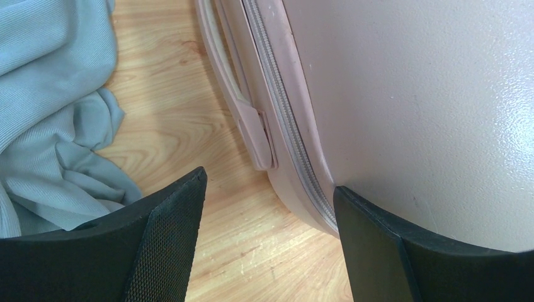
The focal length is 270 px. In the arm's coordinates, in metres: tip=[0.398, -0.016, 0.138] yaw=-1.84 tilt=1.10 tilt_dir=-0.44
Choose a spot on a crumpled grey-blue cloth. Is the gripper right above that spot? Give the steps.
Crumpled grey-blue cloth: pixel (50, 94)
Going straight down, the gripper lands at: (231, 196)
Offset right in the picture ~ -0.139 m
Offset up in the picture ~ 0.062 m
Picture right, in the arm's axes = (cos(yaw), sin(yaw)) = (cos(-1.84), sin(-1.84)) = (-0.266, -0.964)
Picture up, in the arm's axes = (-sin(yaw), cos(yaw)) = (0.964, -0.266)
Move = offset right * picture right + offset up * picture up = -0.139 * (-0.266, -0.964) + 0.062 * (0.964, -0.266) = (0.097, 0.118) m
New position = tip + move = (0.398, -0.016) + (0.097, 0.118) = (0.495, 0.102) m
Length of the move = sqrt(0.097**2 + 0.118**2) = 0.153 m
Lined up (within 0.02 m)? 0.153 >= 0.02, so no
